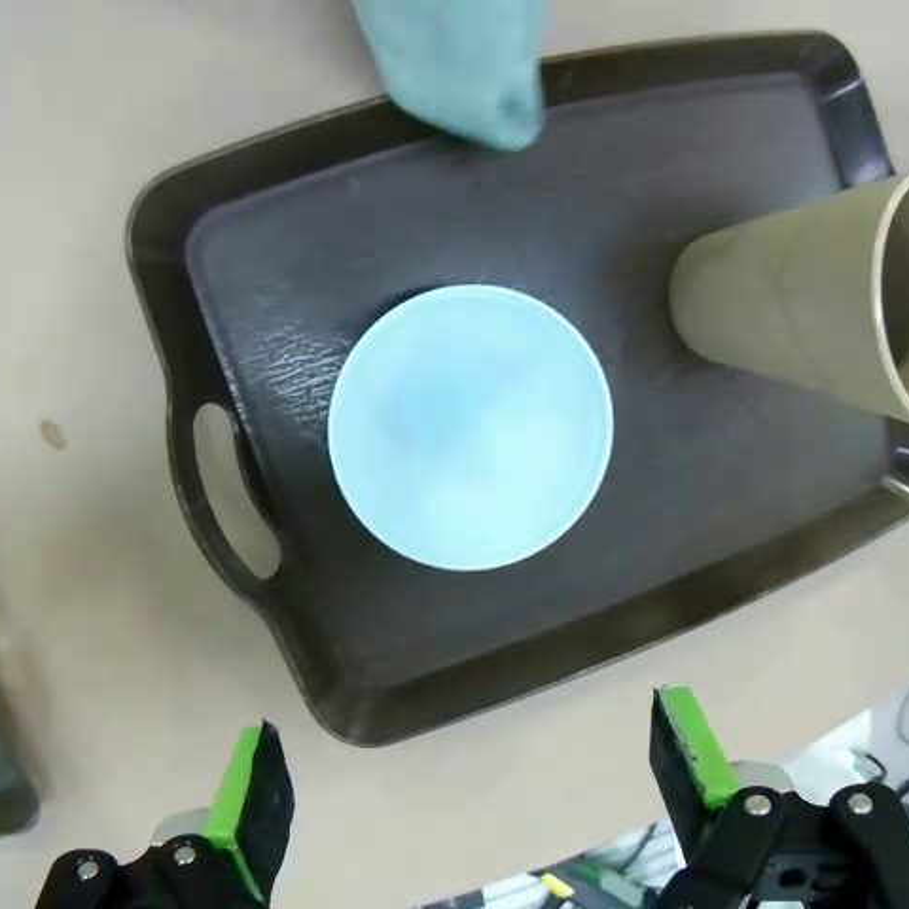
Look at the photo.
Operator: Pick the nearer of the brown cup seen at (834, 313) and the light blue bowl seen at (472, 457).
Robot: The brown cup sits closer.
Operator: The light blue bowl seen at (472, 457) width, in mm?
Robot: Somewhere near 120 millimetres.
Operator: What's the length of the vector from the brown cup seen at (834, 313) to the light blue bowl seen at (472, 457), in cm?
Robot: It comes to 15.2 centimetres.
